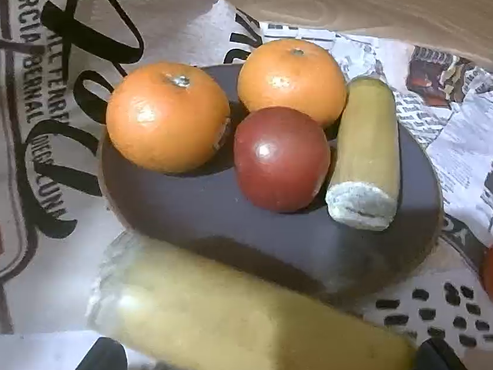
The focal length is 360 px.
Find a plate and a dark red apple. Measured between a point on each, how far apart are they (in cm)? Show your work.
Plate: at (308, 253), depth ≈ 16.6 cm
Dark red apple: at (279, 150), depth ≈ 15.0 cm
Difference in the image plane ≈ 4.6 cm
Depth difference = 16.6 - 15.0 = 1.6 cm
Distance = √(difference in the image plane² + depth difference²) = √(4.6² + 1.6²) = 4.9 cm
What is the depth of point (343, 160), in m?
0.173
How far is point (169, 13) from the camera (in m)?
0.218
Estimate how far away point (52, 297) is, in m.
0.136
